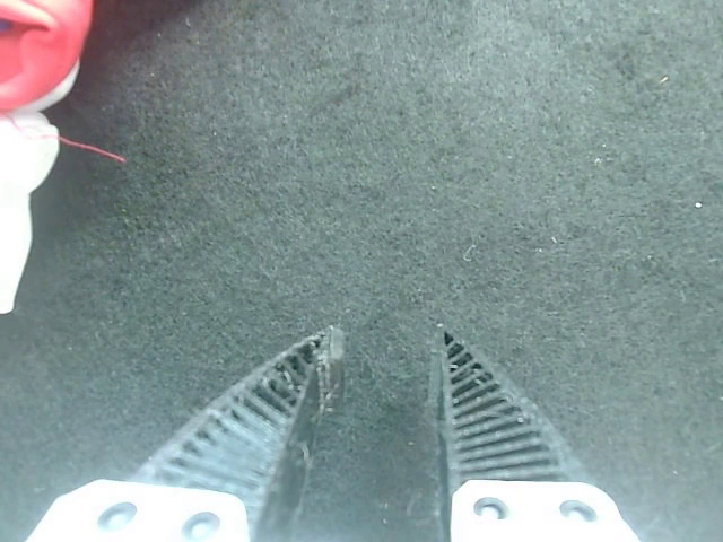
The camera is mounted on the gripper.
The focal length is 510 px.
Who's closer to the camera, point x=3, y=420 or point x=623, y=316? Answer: Point x=623, y=316 sits closer.
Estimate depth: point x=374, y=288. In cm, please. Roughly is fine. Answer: I'd say 15 cm.
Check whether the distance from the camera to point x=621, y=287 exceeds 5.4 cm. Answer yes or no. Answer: yes
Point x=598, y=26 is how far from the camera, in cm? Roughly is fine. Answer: Point x=598, y=26 sits about 14 cm away.
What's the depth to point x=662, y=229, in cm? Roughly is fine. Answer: Roughly 14 cm from the viewpoint.
